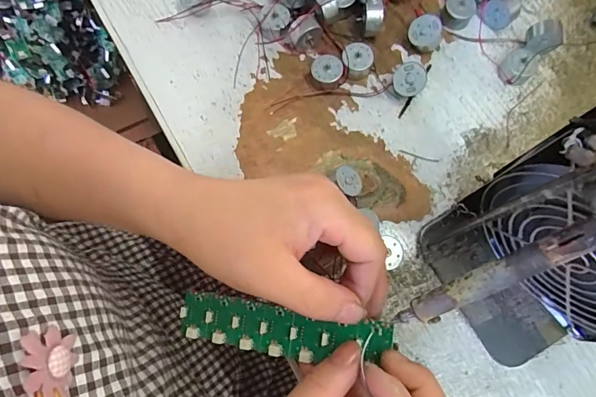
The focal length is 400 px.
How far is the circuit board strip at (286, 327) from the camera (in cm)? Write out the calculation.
Endpoints: (179, 312), (392, 347)
Physical size: about 13.2 cm
Size in the image = sqrt((392 - 179)^2 + (347 - 312)^2) = 216 px
Distance = focal length * physical size / size in the image = 400 * 13.2 / 216 = 24.4 cm
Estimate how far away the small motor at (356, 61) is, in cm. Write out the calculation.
Endpoints: (358, 42), (358, 79)
Physical size: about 2.9 cm
Size in the image = 79 - 42 = 37 px
Distance = focal length * physical size / size in the image = 400 * 2.9 / 37 = 31.4 cm
